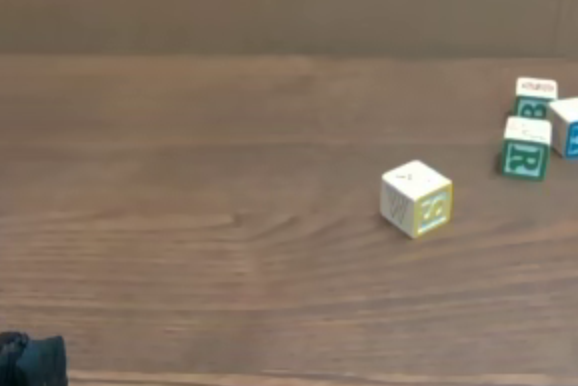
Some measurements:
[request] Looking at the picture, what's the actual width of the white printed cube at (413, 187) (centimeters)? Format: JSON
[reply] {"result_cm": 4.6}
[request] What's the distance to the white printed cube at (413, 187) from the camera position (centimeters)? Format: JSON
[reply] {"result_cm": 38.0}
